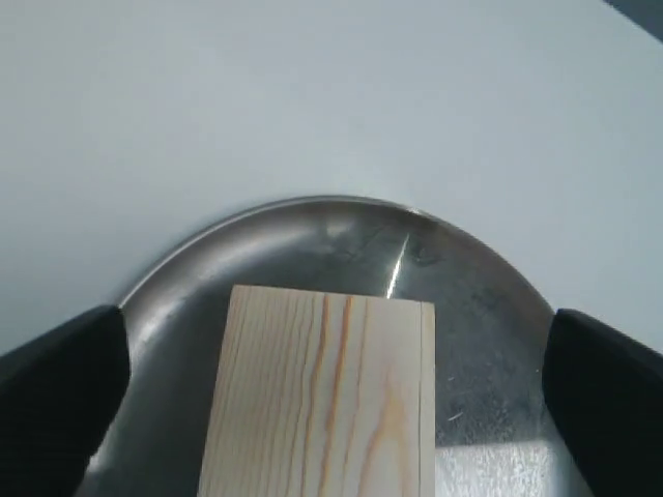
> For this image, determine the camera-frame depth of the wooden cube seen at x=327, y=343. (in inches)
7.2 in
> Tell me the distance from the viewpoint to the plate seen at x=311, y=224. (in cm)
29.0 cm
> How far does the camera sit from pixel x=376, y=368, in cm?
18.2 cm
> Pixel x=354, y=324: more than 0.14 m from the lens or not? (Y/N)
Y
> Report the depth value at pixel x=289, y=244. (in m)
0.285 m
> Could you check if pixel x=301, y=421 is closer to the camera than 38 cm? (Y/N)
Y
